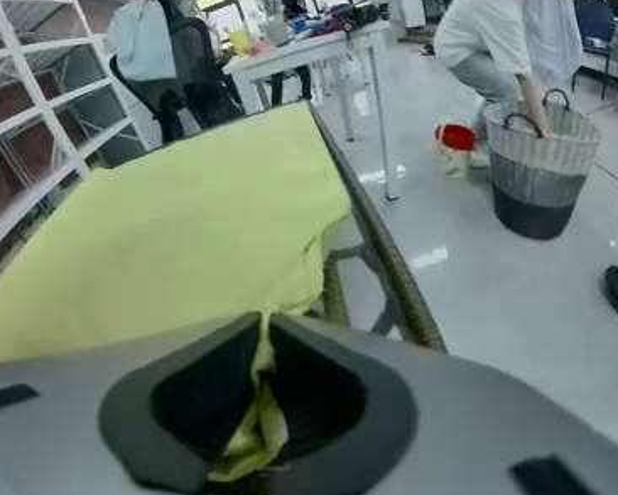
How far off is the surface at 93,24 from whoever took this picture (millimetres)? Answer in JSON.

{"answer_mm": 1833}

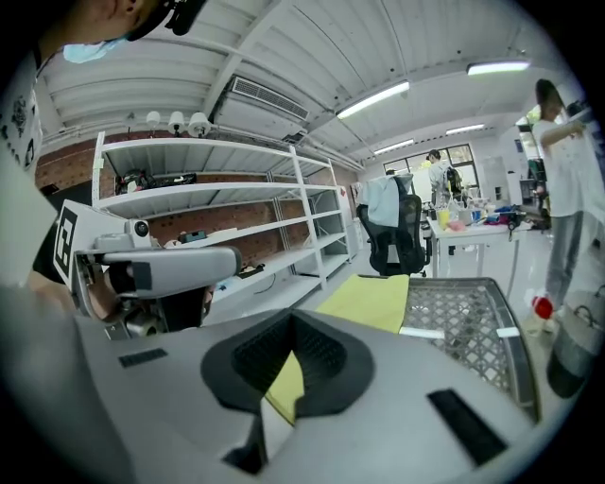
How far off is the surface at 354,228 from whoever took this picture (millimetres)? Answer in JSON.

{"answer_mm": 2998}

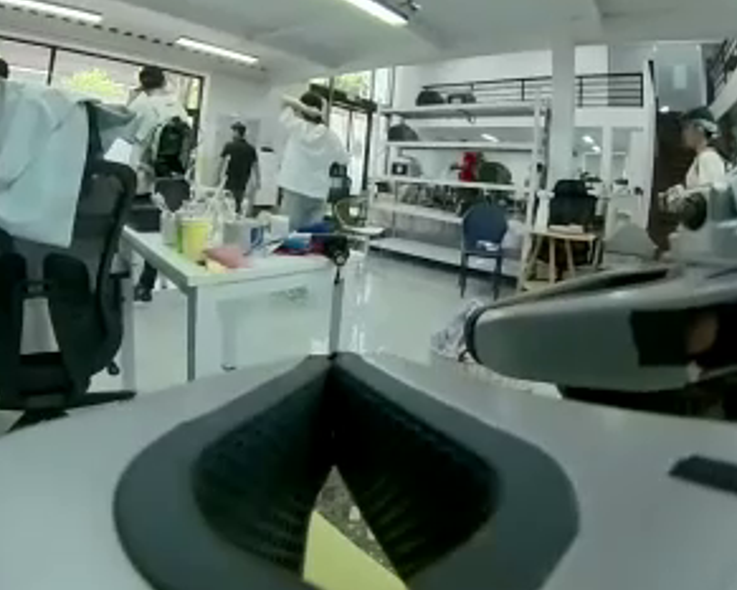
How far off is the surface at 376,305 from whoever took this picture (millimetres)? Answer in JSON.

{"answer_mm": 3174}

